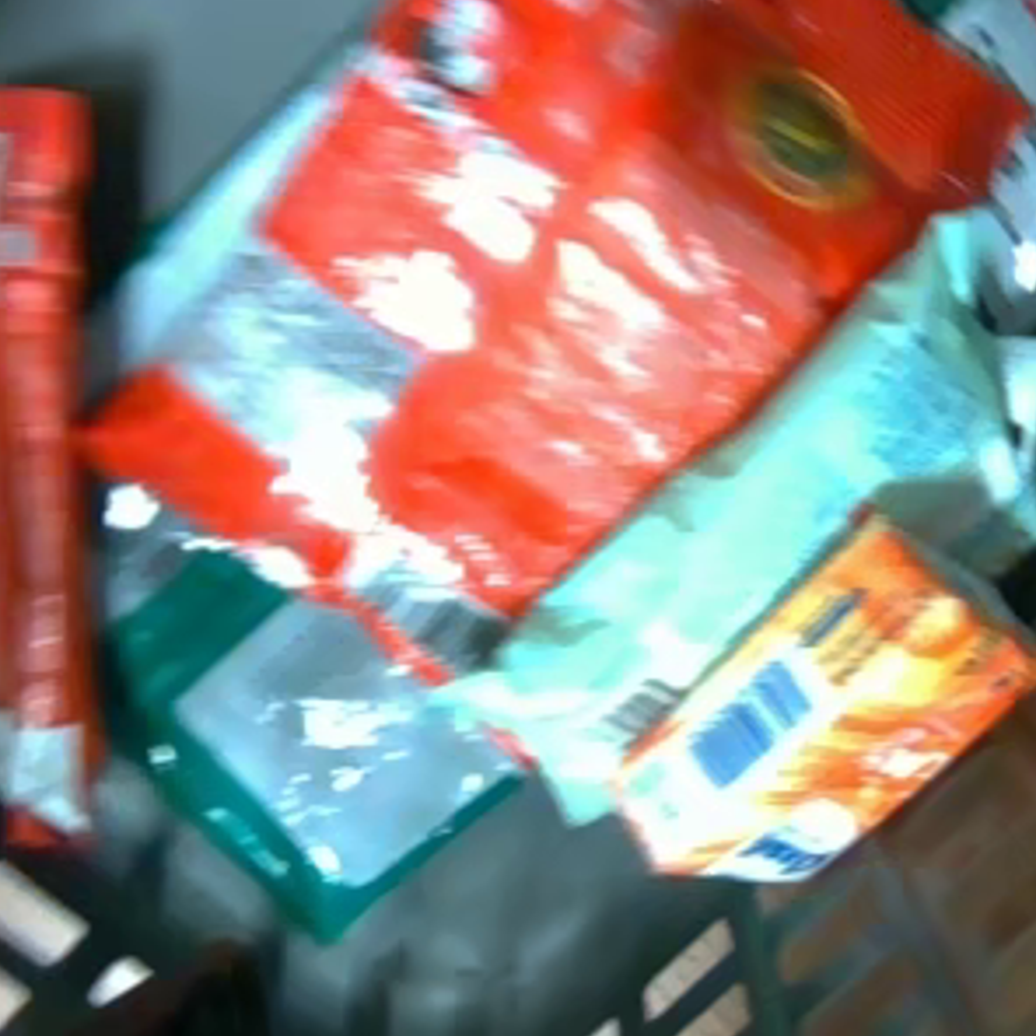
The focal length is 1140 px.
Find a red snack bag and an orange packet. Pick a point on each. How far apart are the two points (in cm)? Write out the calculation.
Red snack bag: at (15, 180), depth ~ 21.2 cm
Orange packet: at (883, 666), depth ~ 20.6 cm
Offset across the image ~ 18.6 cm
Depth offset = 21.2 - 20.6 = 0.6 cm
Straight-line distance = sqrt(offset across the image**2 + depth offset**2) = sqrt(18.6**2 + 0.6**2) = 18.6 cm
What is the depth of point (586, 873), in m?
0.281
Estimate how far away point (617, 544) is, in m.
0.217
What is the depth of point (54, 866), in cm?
25.9
